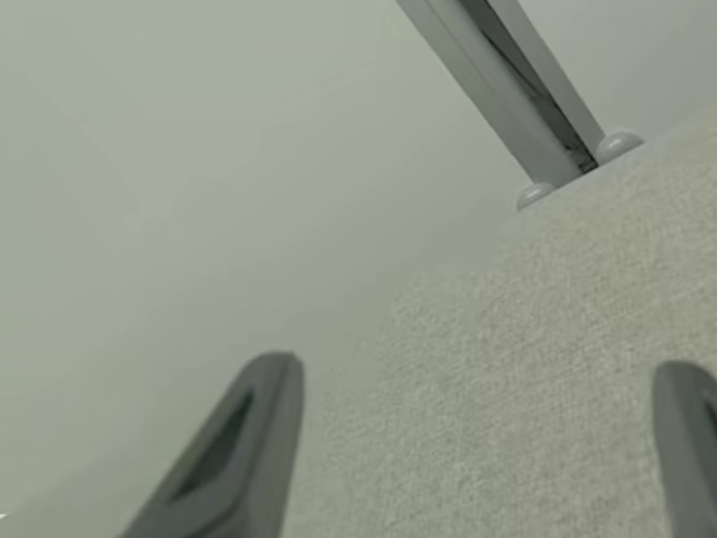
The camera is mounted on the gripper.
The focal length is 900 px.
Operator: The spot at pixel (488, 148) and the spot at pixel (263, 320): which of them is farther from the lens?
Robot: The spot at pixel (263, 320).
Operator: What is the depth value of the spot at pixel (426, 380)?
Robot: ~348 millimeters.
Operator: how far is the spot at pixel (426, 380) from the spot at pixel (356, 351) in real life
Robot: ~77 millimeters.
Operator: Depth reading at the spot at pixel (683, 201)?
Robot: ~324 millimeters.
Operator: How far away does the spot at pixel (382, 369) sit from the point where this was shot?
Robot: ~381 millimeters.
Operator: Which is at less depth: the spot at pixel (696, 161) or the spot at pixel (356, 351)?
Robot: The spot at pixel (696, 161).
Operator: Quick check: how far is the spot at pixel (263, 320) from the spot at pixel (696, 161)?
Robot: ~559 millimeters.
